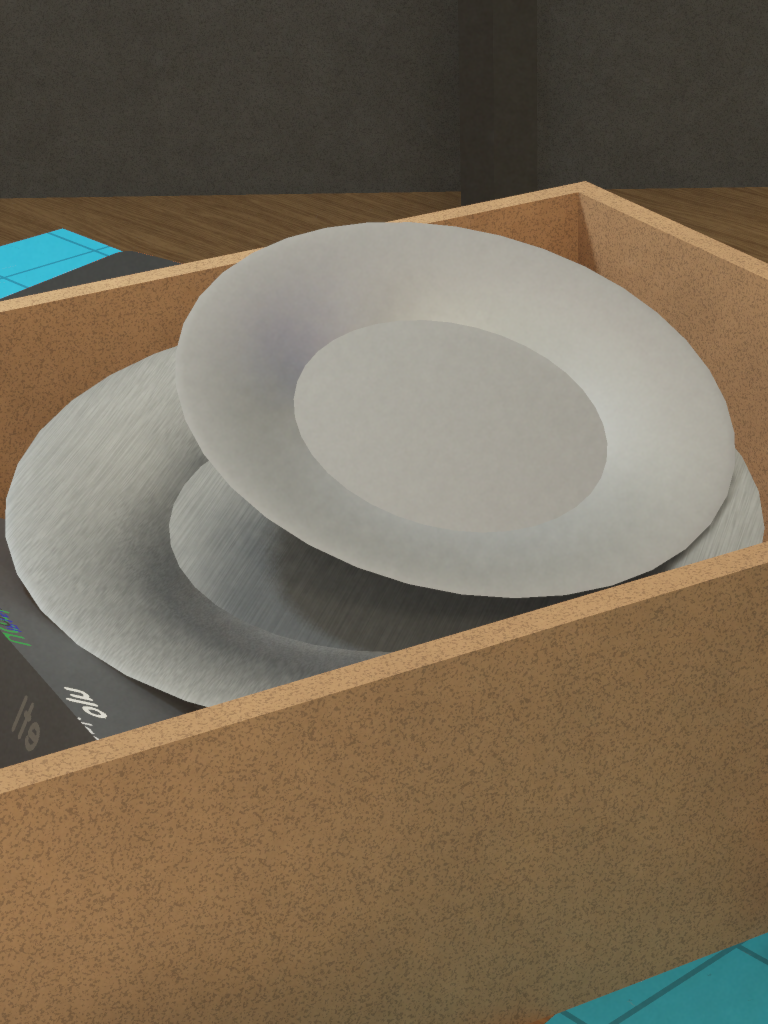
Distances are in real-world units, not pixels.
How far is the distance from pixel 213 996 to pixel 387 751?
7.4cm

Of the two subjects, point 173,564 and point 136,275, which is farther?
point 136,275

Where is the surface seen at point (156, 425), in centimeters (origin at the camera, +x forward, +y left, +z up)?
(76.3, 7.5, 2.8)

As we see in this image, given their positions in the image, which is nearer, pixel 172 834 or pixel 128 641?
pixel 172 834

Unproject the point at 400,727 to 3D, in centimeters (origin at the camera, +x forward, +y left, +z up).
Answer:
(56.9, -0.4, -5.3)

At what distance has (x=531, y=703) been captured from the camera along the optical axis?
0.588m

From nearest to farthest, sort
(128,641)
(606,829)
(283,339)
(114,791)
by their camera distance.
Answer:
1. (114,791)
2. (606,829)
3. (128,641)
4. (283,339)

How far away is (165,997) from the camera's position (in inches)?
22.22

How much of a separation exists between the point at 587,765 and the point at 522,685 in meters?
0.036

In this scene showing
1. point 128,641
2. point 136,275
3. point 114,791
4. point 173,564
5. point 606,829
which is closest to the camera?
point 114,791

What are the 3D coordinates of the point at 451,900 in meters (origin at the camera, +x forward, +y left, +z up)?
(0.599, -0.017, -0.100)

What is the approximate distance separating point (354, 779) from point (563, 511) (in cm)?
18.1

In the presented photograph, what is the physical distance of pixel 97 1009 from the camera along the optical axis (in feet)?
1.822

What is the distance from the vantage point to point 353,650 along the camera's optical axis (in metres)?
0.674

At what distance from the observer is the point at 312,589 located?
0.699 m

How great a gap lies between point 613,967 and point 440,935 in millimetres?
63

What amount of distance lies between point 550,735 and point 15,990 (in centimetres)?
14.9

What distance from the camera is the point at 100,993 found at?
1.818ft

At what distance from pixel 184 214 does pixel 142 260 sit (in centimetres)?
216.5

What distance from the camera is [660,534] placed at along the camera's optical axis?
2.327 feet

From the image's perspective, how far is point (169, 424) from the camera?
765mm

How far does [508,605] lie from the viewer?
0.693 m
